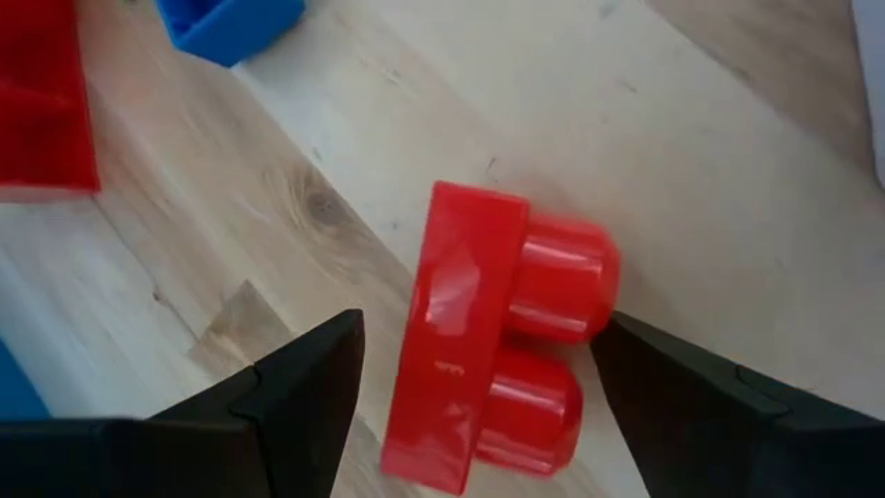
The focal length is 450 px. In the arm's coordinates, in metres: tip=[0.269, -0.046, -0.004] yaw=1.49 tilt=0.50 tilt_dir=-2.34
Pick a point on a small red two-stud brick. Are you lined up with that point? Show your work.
Small red two-stud brick: pixel (492, 352)
Spot straight below the gripper: (486, 331)
Offset right in the picture ≈ 0.008 m
Offset up in the picture ≈ 0.001 m
Picture right, in the arm's axes = (cos(yaw), sin(yaw)) = (cos(1.49), sin(1.49)) = (0.081, 0.997)
Picture up, in the arm's axes = (-sin(yaw), cos(yaw)) = (-0.997, 0.081)
Move = offset right × picture right + offset up × picture up = 0.008 × (0.081, 0.997) + 0.001 × (-0.997, 0.081) = (0.000, 0.008) m
Goal = tip + move = (0.269, -0.046) + (0.000, 0.008) = (0.269, -0.038) m
Distance to move = √(0.000² + 0.008²) = 0.008 m
Lined up (within 0.02 m)? 0.008 < 0.02, so yes
